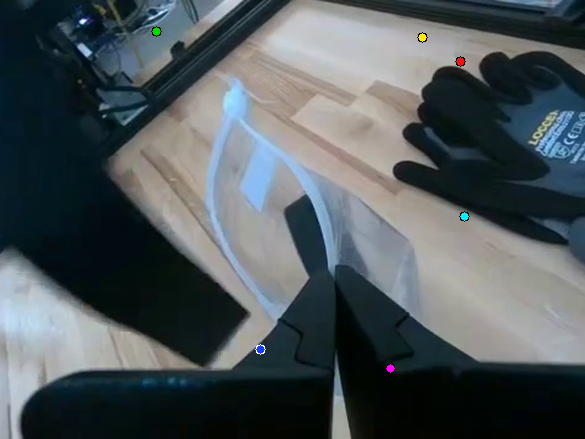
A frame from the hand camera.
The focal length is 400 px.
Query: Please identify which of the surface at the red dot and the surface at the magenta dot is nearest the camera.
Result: The surface at the magenta dot.
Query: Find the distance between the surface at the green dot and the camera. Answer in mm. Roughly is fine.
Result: 3306 millimeters.
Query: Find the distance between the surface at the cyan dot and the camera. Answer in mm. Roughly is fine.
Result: 286 millimeters.
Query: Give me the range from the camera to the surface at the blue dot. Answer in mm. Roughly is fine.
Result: 63 millimeters.
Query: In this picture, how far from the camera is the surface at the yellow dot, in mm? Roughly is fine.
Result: 425 millimeters.
